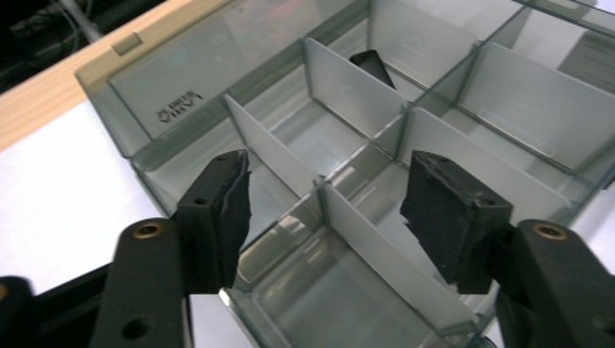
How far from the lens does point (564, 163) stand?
0.144 meters

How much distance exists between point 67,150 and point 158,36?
0.103 meters

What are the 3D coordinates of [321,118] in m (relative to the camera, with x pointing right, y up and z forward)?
(0.008, 0.032, 0.179)

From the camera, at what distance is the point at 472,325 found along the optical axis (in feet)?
0.275

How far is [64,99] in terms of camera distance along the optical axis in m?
0.250

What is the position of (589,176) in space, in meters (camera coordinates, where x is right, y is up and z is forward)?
(0.121, -0.001, 0.134)

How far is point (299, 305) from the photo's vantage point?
13.1 centimetres

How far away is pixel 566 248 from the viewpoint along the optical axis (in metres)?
0.057

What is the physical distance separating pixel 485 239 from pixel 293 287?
86 mm

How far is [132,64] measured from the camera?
0.221 m

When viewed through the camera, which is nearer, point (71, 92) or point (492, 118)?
point (492, 118)

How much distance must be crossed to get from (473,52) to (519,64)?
0.019 meters

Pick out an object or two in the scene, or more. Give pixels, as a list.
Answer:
- divider (392,264)

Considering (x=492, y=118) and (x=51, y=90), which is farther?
(x=51, y=90)

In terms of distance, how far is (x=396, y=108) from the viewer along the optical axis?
0.131 meters

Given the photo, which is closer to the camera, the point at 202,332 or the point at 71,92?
the point at 202,332

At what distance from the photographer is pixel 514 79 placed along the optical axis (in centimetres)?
13.6
